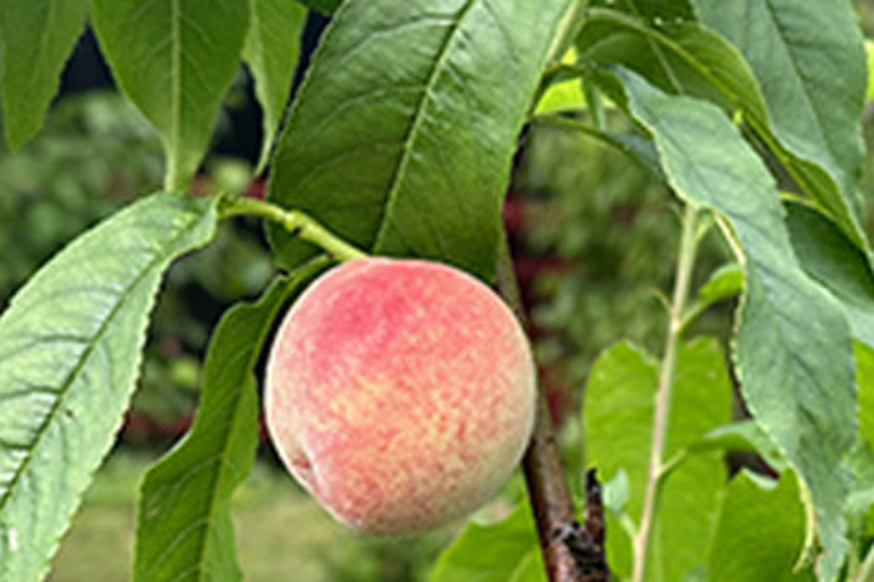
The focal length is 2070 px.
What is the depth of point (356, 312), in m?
0.40
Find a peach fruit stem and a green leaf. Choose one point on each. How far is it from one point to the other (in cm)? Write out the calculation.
Peach fruit stem: pixel (293, 225), depth ~ 40.6 cm
Green leaf: pixel (771, 302), depth ~ 38.4 cm
Gap in the image plane ~ 9.3 cm
Depth gap = 40.6 - 38.4 = 2.2 cm
Total distance = sqrt(gap in the image plane**2 + depth gap**2) = sqrt(9.3**2 + 2.2**2) = 9.6 cm
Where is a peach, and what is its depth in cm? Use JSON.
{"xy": [398, 395], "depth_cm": 40.8}
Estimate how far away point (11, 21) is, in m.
0.51
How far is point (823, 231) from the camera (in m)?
0.43
